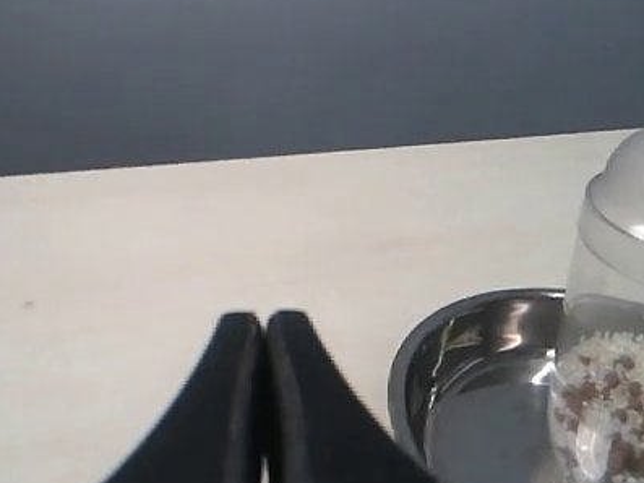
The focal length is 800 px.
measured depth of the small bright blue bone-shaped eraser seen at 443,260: Small bright blue bone-shaped eraser not visible.
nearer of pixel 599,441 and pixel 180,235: Pixel 599,441.
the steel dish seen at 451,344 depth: 492 millimetres.
